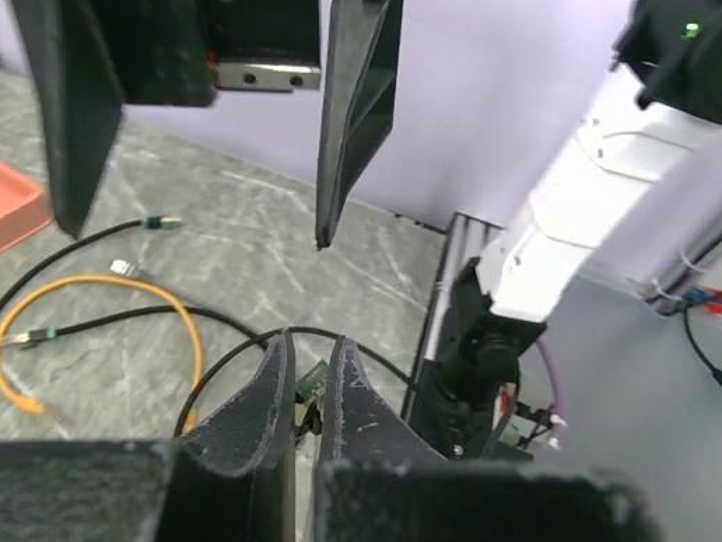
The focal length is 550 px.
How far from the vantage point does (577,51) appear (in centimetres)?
60.8

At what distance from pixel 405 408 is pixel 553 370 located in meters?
0.17

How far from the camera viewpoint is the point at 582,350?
25.72 inches

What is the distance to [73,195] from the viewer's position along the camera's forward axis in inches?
7.30

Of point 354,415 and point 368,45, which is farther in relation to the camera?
point 368,45

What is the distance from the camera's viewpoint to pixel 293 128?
29.61 inches

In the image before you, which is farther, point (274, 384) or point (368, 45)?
point (368, 45)

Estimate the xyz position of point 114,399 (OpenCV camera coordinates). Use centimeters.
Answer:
(-21.6, 11.2, 46.7)

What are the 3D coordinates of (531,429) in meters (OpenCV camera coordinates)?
(0.170, 0.159, 0.550)

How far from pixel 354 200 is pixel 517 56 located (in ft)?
0.87

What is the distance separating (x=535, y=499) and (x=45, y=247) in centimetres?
63.2

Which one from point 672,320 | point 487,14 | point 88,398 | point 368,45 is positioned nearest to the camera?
point 368,45

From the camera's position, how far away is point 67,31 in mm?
181

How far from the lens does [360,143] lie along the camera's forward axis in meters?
0.21

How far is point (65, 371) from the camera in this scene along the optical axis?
0.47 metres

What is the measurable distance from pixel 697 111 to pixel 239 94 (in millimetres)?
573

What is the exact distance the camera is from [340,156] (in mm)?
181

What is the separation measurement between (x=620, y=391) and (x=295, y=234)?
41.8cm

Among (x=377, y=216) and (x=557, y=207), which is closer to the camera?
(x=557, y=207)

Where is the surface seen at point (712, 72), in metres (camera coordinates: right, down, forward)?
(0.182, -0.103, 0.289)

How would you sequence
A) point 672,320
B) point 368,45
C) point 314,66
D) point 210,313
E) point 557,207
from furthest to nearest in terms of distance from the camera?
1. point 672,320
2. point 210,313
3. point 557,207
4. point 314,66
5. point 368,45

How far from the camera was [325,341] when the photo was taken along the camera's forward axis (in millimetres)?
567

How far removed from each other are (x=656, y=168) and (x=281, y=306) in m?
0.38
